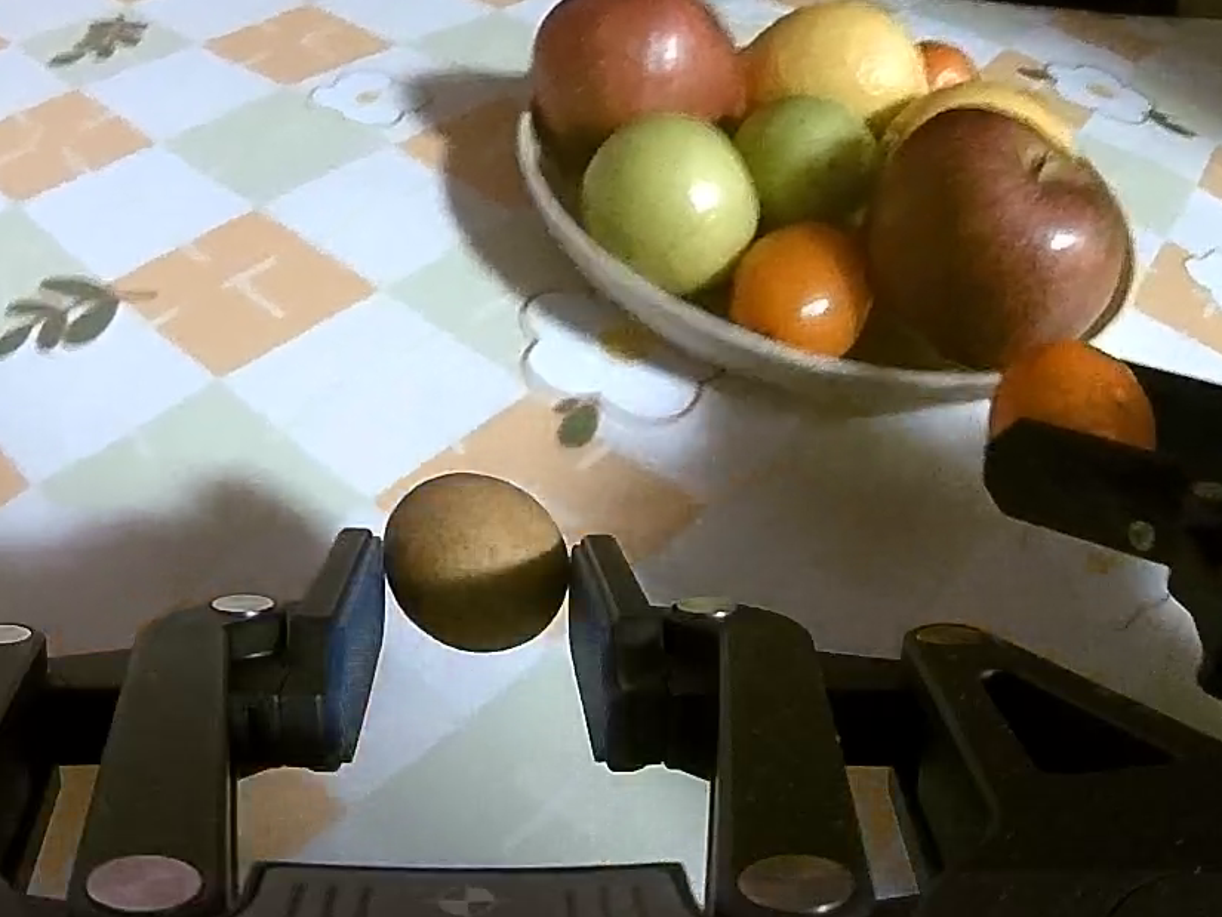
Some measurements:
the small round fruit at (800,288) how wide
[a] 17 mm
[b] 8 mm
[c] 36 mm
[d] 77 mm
[c] 36 mm
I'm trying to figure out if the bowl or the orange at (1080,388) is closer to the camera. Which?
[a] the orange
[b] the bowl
[a] the orange
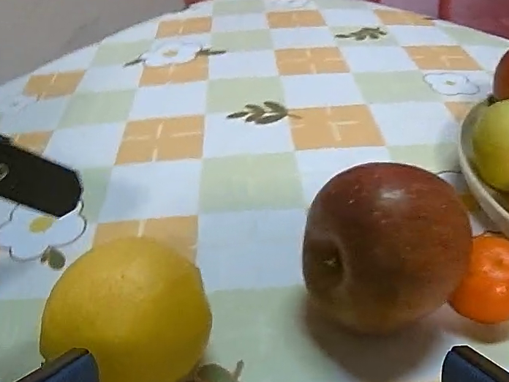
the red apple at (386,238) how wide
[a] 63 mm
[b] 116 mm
[a] 63 mm
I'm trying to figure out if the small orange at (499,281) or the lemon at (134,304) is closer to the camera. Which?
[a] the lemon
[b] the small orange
[a] the lemon
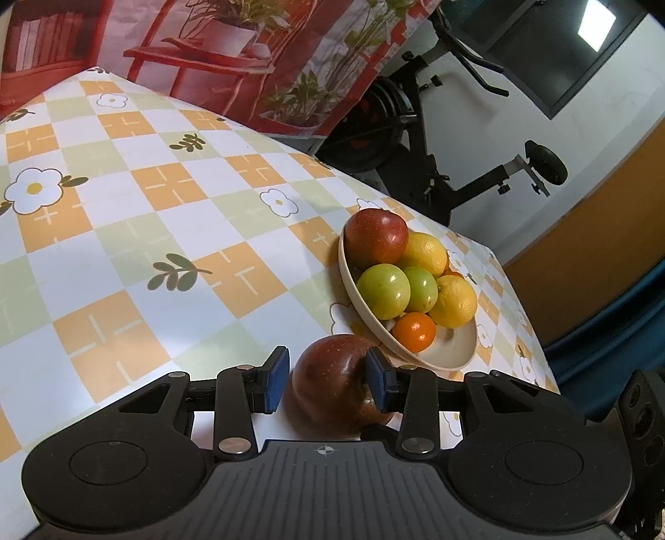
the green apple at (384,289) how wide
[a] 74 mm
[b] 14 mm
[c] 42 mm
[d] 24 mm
[c] 42 mm
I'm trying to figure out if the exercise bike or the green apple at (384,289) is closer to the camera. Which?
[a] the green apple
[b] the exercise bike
[a] the green apple
